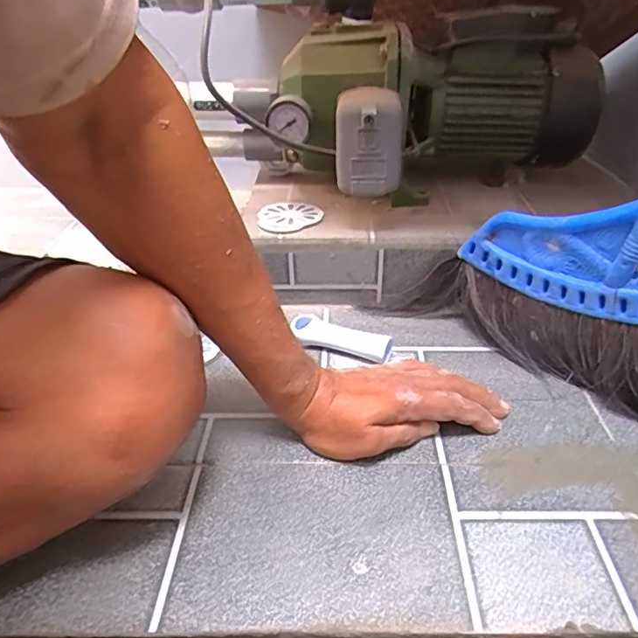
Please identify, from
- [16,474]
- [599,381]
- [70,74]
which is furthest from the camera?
[599,381]

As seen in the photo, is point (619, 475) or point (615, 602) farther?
point (619, 475)

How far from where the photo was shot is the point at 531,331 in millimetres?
495

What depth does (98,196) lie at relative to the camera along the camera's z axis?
0.30 metres

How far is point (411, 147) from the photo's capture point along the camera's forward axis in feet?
2.00

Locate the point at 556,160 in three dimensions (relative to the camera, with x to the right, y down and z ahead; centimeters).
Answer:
(29.3, -19.5, 62.3)

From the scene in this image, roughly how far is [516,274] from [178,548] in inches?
15.20

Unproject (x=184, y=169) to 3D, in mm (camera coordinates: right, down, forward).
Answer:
(-76, -85, 298)

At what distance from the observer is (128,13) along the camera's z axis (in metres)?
0.26

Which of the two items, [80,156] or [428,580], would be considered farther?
[428,580]

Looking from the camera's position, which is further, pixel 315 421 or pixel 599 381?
pixel 599 381

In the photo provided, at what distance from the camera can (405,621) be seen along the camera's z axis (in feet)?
1.01

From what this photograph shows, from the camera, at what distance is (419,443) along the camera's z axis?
426mm

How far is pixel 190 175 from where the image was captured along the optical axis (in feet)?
0.98

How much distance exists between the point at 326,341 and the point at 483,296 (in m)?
0.17

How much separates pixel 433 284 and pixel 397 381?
7.12 inches

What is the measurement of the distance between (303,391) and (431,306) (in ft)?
0.78

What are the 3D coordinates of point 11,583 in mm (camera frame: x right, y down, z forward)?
(-201, 173, 336)

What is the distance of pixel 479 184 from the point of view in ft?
2.24

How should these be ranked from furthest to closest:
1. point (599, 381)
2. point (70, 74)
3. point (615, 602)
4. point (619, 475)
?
point (599, 381) → point (619, 475) → point (615, 602) → point (70, 74)

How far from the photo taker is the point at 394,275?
0.59 meters

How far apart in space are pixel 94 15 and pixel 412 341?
0.40m

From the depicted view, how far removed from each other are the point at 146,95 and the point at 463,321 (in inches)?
15.77
